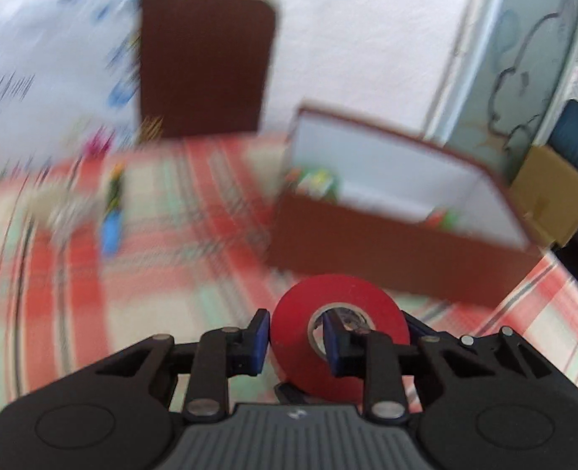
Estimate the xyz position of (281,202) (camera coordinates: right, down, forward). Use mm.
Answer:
(-6, -24, 229)

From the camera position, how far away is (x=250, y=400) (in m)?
0.196

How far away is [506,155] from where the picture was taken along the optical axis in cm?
105.3

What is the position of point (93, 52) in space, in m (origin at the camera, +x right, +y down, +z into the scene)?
(-0.252, -0.236, 0.292)

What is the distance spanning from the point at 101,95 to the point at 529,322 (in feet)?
2.050

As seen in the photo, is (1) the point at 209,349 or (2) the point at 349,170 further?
(2) the point at 349,170

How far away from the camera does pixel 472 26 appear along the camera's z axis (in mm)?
536

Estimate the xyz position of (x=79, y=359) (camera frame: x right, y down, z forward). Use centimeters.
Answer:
(-15.6, 9.1, 18.1)

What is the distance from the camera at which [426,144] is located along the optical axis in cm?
36.5

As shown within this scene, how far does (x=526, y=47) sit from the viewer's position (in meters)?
0.659

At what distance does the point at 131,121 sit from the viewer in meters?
0.385

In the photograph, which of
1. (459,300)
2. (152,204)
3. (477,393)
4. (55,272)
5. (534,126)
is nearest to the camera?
(477,393)

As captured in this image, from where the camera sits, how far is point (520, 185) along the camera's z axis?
1052 millimetres

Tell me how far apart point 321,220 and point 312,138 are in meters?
0.164

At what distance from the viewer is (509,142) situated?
3.262 ft

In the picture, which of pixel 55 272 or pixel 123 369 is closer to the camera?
pixel 123 369

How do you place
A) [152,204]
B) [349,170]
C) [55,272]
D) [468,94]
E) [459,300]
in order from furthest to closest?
[468,94], [349,170], [152,204], [459,300], [55,272]

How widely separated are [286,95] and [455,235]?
15.64 inches

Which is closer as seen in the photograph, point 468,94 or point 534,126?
point 468,94

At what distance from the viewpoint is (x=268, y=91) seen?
1.598 feet

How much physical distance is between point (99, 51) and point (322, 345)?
420 mm

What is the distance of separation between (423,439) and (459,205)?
0.434m

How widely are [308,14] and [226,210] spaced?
1.169 ft
